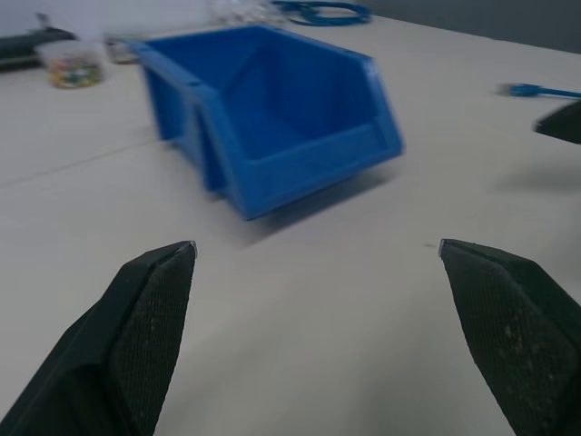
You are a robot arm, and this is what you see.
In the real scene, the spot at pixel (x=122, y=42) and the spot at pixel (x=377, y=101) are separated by 46 cm, point to point.
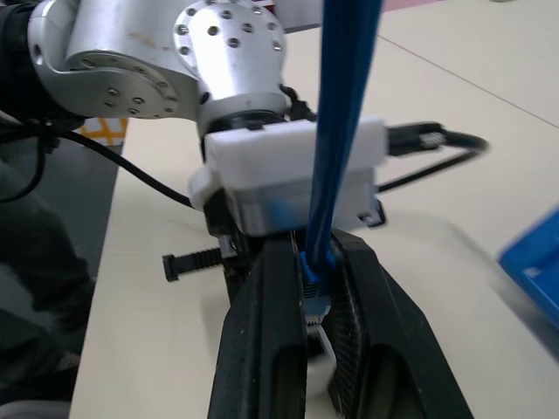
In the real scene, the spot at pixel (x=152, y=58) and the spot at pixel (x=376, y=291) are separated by 15 cm, point to point.
